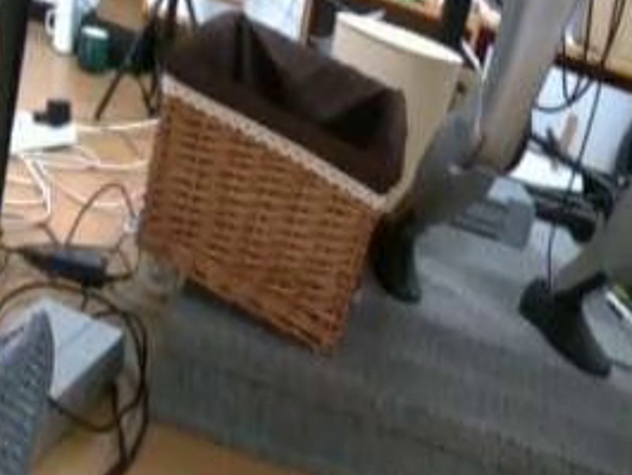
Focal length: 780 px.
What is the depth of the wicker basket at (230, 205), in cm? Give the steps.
Real span ≈ 29.1 cm
Edge pixels: (151, 161), (358, 276)
Span in pixels = √((358 − 151)² + (276 − 161)²) = 237 px
Depth = focal length × real span ÷ span in pixels = 780 × 29.1 ÷ 237 = 95.8 cm
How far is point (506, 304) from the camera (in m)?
1.39
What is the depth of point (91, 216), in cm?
149.1
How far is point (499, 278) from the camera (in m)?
1.49
